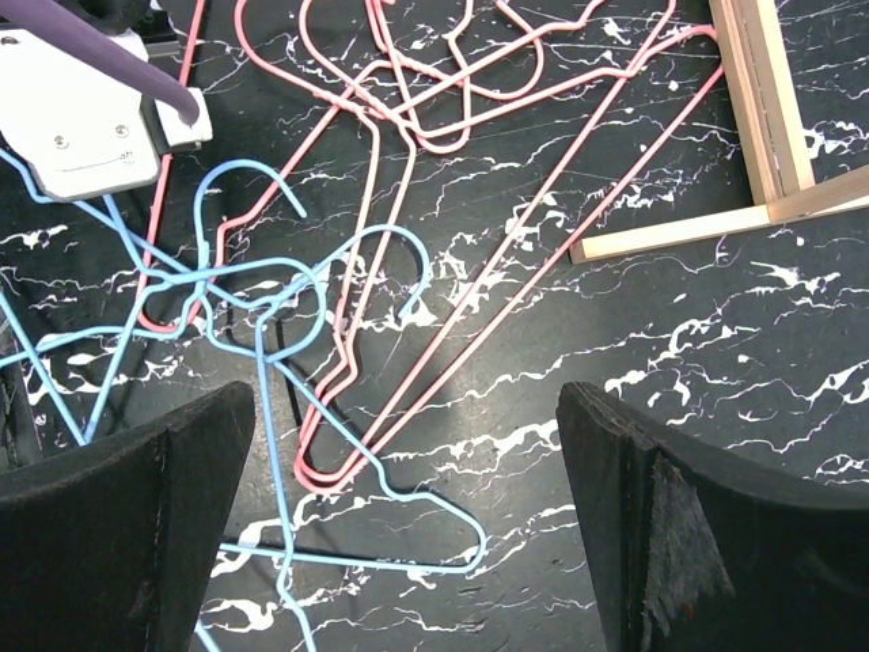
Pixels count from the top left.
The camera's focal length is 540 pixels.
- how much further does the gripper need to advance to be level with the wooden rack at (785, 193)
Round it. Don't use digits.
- Nineteen centimetres.
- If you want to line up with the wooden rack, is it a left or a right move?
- Right.
